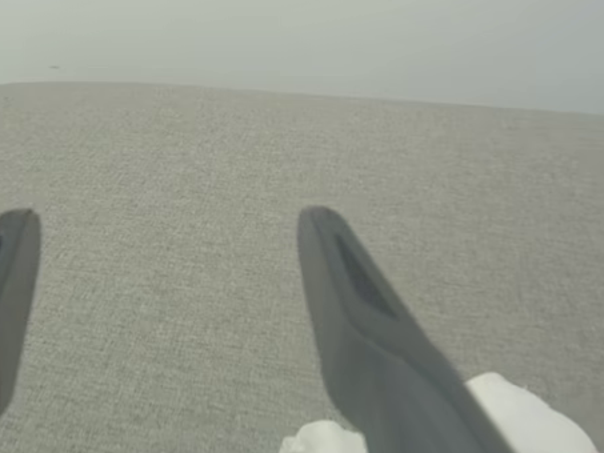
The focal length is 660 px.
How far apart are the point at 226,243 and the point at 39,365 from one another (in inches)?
4.25

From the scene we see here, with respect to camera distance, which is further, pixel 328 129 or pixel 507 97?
pixel 507 97

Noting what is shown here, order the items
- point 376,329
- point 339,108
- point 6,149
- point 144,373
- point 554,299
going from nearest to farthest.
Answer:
point 376,329 → point 144,373 → point 554,299 → point 6,149 → point 339,108

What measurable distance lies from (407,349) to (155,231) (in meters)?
0.262

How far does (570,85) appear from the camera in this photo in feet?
2.197

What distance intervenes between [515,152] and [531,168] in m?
0.023

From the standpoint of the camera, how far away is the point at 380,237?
33.0 cm

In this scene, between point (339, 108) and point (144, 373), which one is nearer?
point (144, 373)

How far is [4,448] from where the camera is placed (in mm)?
223

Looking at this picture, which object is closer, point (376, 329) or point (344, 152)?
point (376, 329)

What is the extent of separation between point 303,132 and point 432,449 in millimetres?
372

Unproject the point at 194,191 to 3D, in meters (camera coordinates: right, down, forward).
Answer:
(-0.061, -0.020, 0.361)

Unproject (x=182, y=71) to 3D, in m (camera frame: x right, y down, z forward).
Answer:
(-0.134, -0.174, 0.706)

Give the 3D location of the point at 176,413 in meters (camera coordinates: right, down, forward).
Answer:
(-0.046, 0.069, 0.240)

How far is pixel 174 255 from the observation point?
312 millimetres

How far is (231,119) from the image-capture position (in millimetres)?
452

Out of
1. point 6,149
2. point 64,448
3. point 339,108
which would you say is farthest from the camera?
point 339,108

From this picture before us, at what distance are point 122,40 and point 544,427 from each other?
0.602m

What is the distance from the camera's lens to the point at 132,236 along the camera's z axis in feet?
1.058

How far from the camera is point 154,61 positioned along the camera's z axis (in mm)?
707

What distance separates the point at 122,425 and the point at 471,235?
7.51 inches

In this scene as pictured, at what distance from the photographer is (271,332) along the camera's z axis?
10.80 inches

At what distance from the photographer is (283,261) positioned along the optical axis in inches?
12.23
